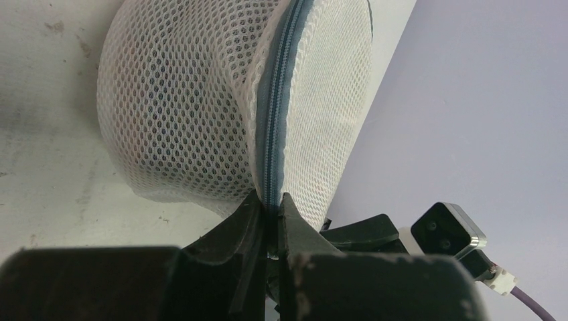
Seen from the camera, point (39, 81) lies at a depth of 0.158 m.
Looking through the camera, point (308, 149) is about 0.161 m away.
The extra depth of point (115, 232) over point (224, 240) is 0.157 m.
